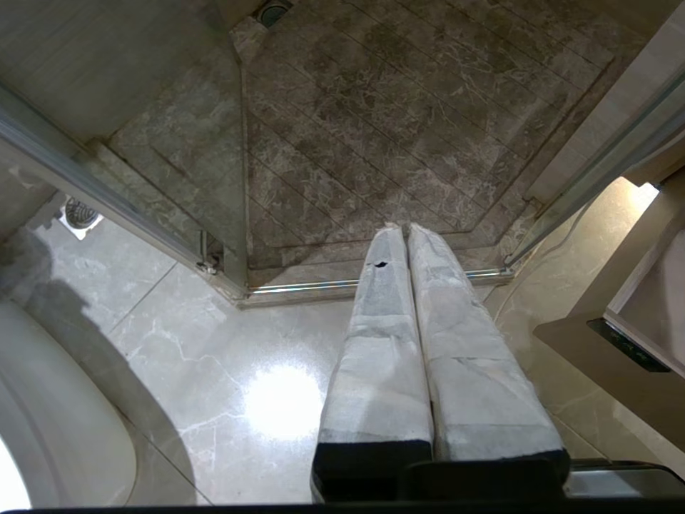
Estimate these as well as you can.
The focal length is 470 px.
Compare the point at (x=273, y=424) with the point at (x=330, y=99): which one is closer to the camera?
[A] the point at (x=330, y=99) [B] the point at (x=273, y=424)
[B] the point at (x=273, y=424)
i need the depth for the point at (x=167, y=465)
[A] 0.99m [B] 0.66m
[A] 0.99m
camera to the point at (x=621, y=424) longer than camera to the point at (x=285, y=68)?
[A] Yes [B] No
[B] No
